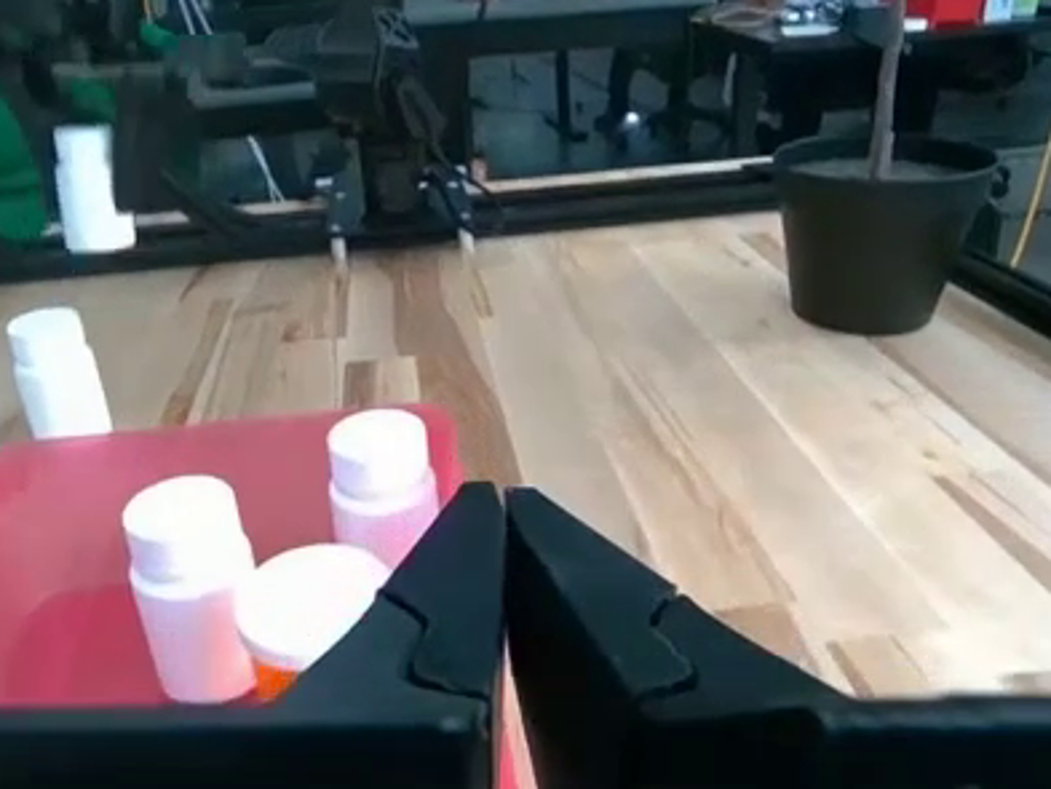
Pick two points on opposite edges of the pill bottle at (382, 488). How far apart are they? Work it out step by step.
Physical size ≈ 3.8 cm
Edge pixels: (329, 492), (434, 486)
Size in the image = √((434 − 329)² + (492 − 486)²) = 105 px
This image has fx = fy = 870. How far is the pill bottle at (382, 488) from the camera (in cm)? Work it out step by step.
Distance from the camera = focal length × physical size / size in the image = 870 × 3.8 / 105 = 31.5 cm
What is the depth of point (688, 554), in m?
0.355
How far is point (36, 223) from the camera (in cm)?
82.4
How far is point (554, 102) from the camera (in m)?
3.555
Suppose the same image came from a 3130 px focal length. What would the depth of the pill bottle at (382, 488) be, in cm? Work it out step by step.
Distance from the camera = focal length × physical size / size in the image = 3130 × 3.8 / 105 = 113.3 cm
